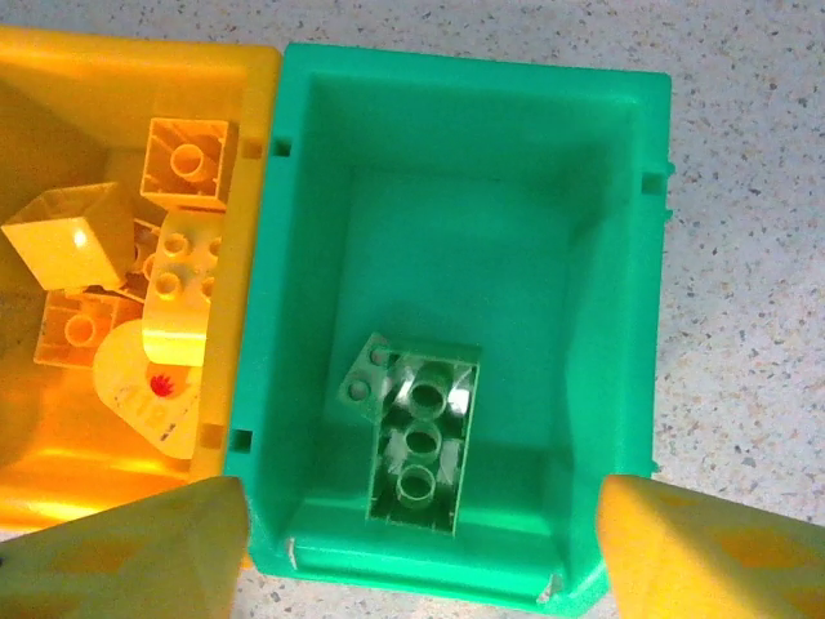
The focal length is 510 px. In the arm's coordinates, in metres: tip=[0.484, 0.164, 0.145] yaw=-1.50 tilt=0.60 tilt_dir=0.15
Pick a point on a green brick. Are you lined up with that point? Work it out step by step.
Green brick: at (419, 445)
Where the gripper would land if lowered straight down: (434, 447)
Gap right in the picture ≈ -0.006 m
Gap up in the picture ≈ -0.001 m
Picture right, in the arm's axes = (cos(yaw), sin(yaw)) = (cos(-1.50), sin(-1.50)) = (0.071, -0.997)
Picture up, in the arm's axes = (-sin(yaw), cos(yaw)) = (0.997, 0.071)
Move = gap right × picture right + gap up × picture up = -0.006 × (0.071, -0.997) + (-0.001) × (0.997, 0.071) = (-0.001, 0.006) m
Goal = tip + move = (0.484, 0.164) + (-0.001, 0.006) = (0.483, 0.170) m
Length of the move = √((-0.001)² + 0.006²) = 0.006 m
Lined up (within 0.02 m)? 0.006 < 0.02, so yes
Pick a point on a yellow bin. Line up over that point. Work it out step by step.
Yellow bin: at (52, 78)
Where the gripper would land if lowered straight down: (434, 447)
Gap right in the picture ≈ -0.130 m
Gap up in the picture ≈ 0.128 m
Picture right, in the arm's axes = (cos(yaw), sin(yaw)) = (cos(-1.50), sin(-1.50)) = (0.071, -0.997)
Picture up, in the arm's axes = (-sin(yaw), cos(yaw)) = (0.997, 0.071)
Move = gap right × picture right + gap up × picture up = -0.130 × (0.071, -0.997) + 0.128 × (0.997, 0.071) = (0.118, 0.139) m
Goal = tip + move = (0.484, 0.164) + (0.118, 0.139) = (0.602, 0.303) m
Length of the move = √(0.118² + 0.139²) = 0.182 m
Lined up before moving (within 0.02 m)? 0.182 ≥ 0.02, so no
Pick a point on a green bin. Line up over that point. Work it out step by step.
Green bin: at (606, 258)
Where the gripper would land if lowered straight down: (434, 447)
Gap right in the picture ≈ 0.057 m
Gap up in the picture ≈ 0.061 m
Picture right, in the arm's axes = (cos(yaw), sin(yaw)) = (cos(-1.50), sin(-1.50)) = (0.071, -0.997)
Picture up, in the arm's axes = (-sin(yaw), cos(yaw)) = (0.997, 0.071)
Move = gap right × picture right + gap up × picture up = 0.057 × (0.071, -0.997) + 0.061 × (0.997, 0.071) = (0.065, -0.052) m
Goal = tip + move = (0.484, 0.164) + (0.065, -0.052) = (0.549, 0.112) m
Length of the move = √(0.065² + (-0.052)²) = 0.083 m
Lined up before moving (within 0.02 m)? 0.083 ≥ 0.02, so no
